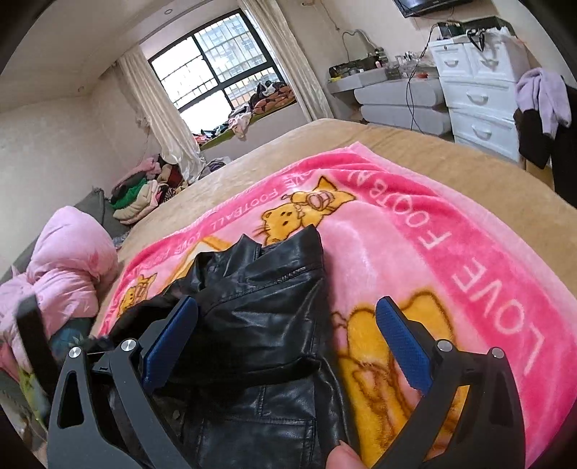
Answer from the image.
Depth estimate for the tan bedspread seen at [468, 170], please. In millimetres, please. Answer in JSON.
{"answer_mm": 315}
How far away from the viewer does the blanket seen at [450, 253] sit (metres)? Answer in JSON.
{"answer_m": 0.225}
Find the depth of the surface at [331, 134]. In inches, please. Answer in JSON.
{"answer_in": 38.2}
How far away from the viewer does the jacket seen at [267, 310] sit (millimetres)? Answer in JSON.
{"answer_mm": 257}
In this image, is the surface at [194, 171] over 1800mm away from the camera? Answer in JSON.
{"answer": true}
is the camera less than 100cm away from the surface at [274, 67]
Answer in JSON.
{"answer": false}
